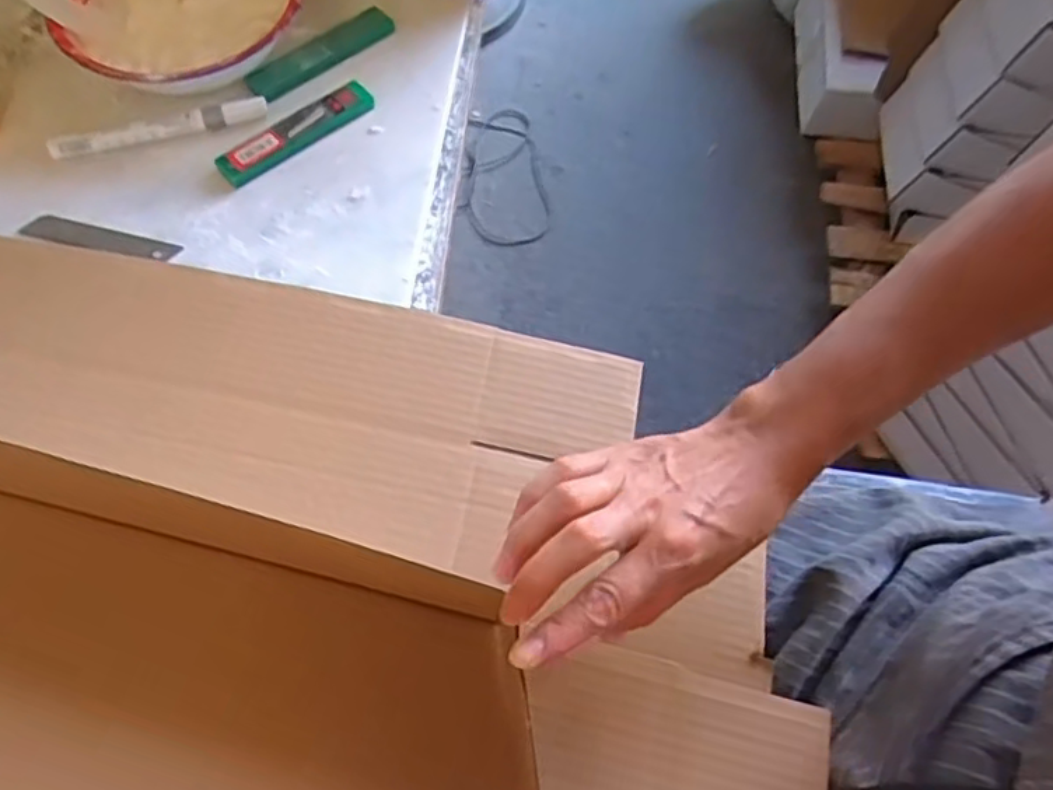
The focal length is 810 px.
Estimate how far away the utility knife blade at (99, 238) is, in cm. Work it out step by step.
Edge pixels: (27, 223), (177, 256)
Real span across the view ≈ 9.8 cm
Apparent span = √((177 − 27)² + (256 − 223)²) = 154 px
Depth = focal length × real span ÷ apparent span = 810 × 9.8 ÷ 154 = 51.5 cm
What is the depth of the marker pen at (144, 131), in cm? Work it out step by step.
Edge pixels: (47, 152), (267, 106)
Real span across the view ≈ 15.3 cm
Apparent span = √((267 − 47)² + (152 − 106)²) = 225 px
Depth = focal length × real span ÷ apparent span = 810 × 15.3 ÷ 225 = 55.1 cm
